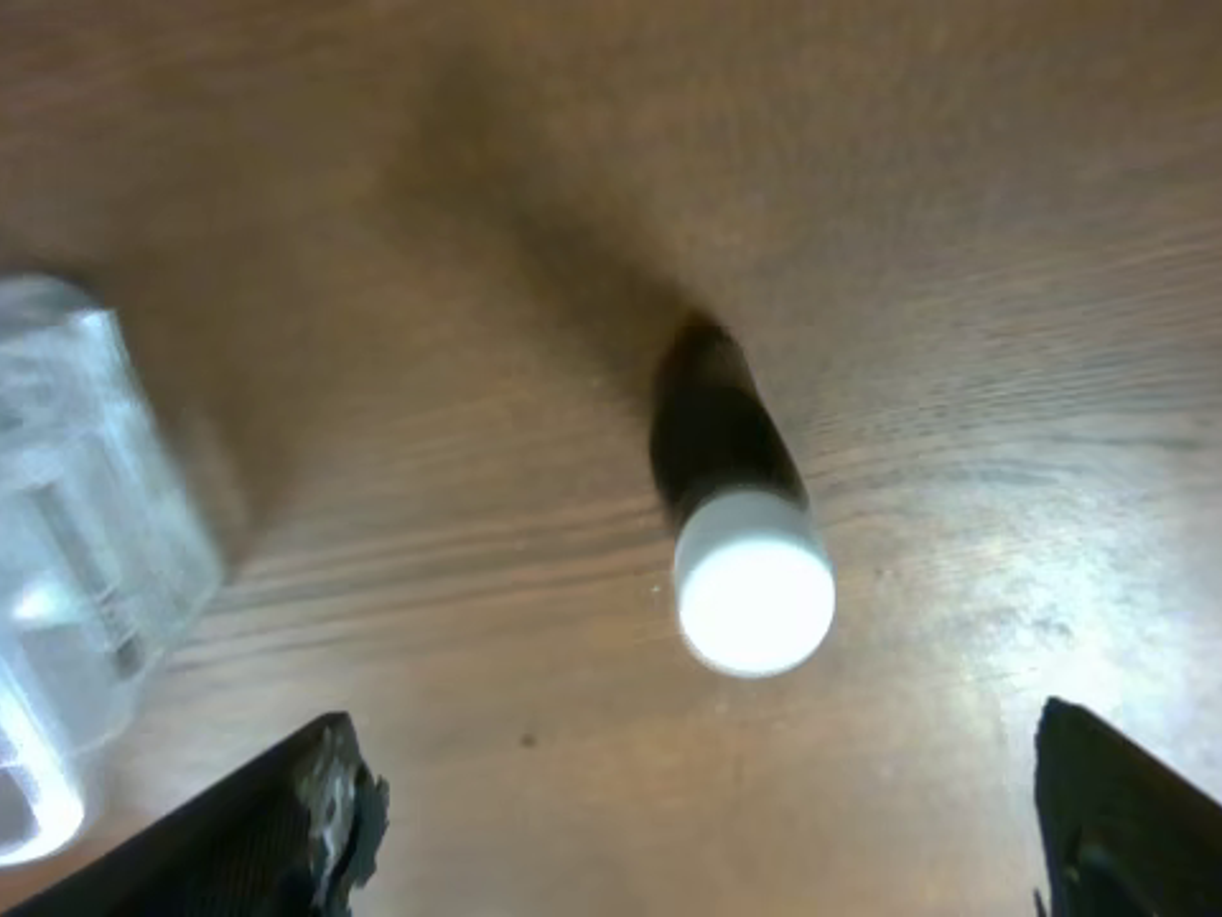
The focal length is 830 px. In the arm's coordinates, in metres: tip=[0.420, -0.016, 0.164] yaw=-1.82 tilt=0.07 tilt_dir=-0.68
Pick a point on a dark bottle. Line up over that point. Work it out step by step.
Dark bottle: at (752, 559)
Spot straight below the gripper: (654, 372)
Error right in the picture: about 0.016 m
Error up in the picture: about -0.003 m
Picture right, in the arm's axes = (cos(yaw), sin(yaw)) = (cos(-1.82), sin(-1.82)) = (-0.247, -0.969)
Picture up, in the arm's axes = (-sin(yaw), cos(yaw)) = (0.969, -0.247)
Move = error right * picture right + error up * picture up = 0.016 * (-0.247, -0.969) + (-0.003) * (0.969, -0.247) = (-0.007, -0.015) m
New position = tip + move = (0.420, -0.016) + (-0.007, -0.015) = (0.413, -0.031) m
Distance to move = sqrt((-0.007)^2 + (-0.015)^2) = 0.017 m
Lined up before the move (within 0.02 m)? 0.017 < 0.02, so yes
